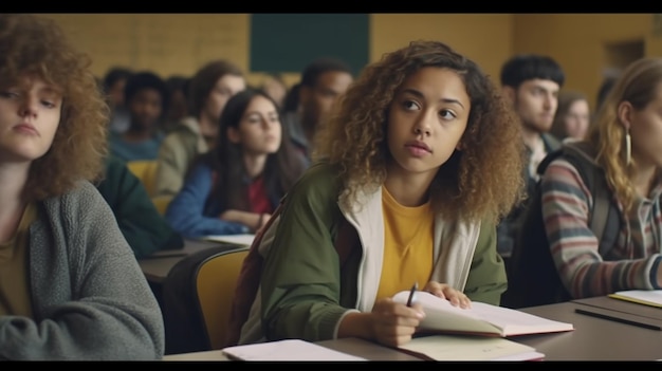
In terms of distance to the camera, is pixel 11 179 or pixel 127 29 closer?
pixel 11 179

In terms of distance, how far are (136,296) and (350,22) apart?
28.8ft

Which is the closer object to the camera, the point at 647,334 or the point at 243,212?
the point at 647,334

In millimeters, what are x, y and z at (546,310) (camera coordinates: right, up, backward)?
(510, -296, -2205)

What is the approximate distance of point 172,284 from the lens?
228cm

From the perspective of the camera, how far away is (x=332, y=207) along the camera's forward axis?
214 cm

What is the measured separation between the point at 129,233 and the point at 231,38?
6822 millimetres

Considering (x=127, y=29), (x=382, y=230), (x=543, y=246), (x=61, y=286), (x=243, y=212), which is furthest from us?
(x=127, y=29)

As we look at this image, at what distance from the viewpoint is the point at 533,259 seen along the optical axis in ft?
9.28

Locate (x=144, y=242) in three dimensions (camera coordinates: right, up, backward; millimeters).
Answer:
(-620, -190, -3094)

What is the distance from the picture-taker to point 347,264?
217 cm

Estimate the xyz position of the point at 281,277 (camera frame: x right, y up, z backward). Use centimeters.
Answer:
(-11, -20, -204)

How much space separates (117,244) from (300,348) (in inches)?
16.5

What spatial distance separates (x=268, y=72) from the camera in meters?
9.88

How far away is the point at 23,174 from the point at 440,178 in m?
1.01

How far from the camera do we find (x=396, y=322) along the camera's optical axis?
68.3 inches

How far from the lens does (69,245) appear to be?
5.82ft

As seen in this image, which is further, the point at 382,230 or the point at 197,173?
the point at 197,173

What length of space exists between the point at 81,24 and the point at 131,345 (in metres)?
7.73

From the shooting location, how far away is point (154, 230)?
315 cm

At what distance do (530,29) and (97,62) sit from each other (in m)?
4.93

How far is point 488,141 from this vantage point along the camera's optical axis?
231 centimetres

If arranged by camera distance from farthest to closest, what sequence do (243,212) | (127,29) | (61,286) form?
(127,29)
(243,212)
(61,286)
